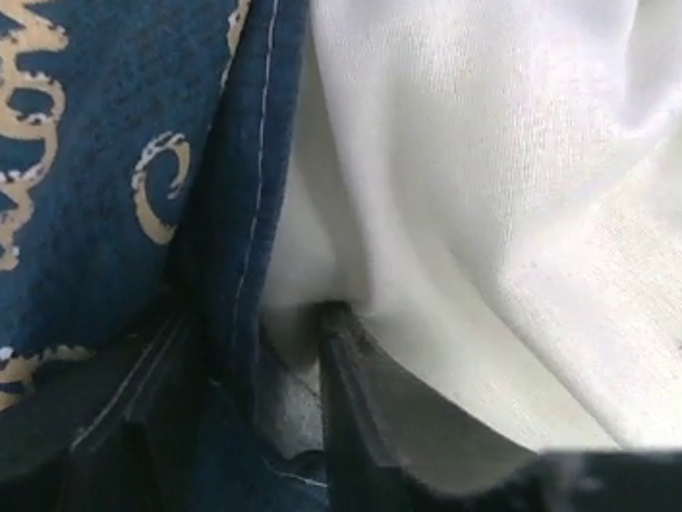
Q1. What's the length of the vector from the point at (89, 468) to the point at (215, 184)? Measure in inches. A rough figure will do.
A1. 3 in or so.

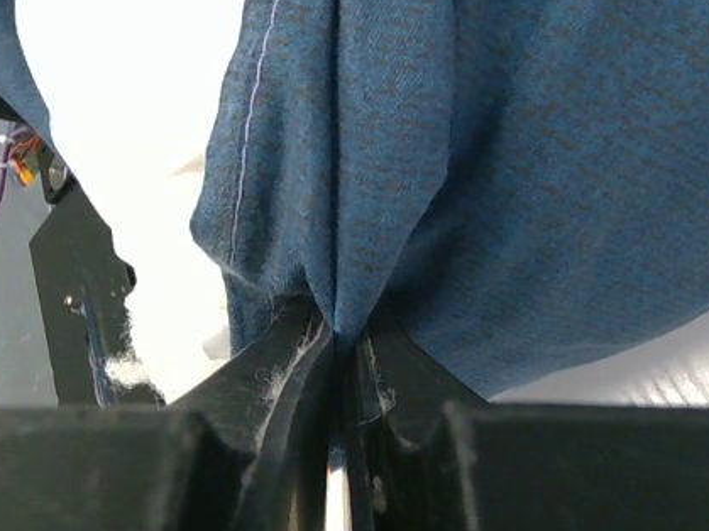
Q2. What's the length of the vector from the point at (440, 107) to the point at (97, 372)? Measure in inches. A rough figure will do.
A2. 18 in or so.

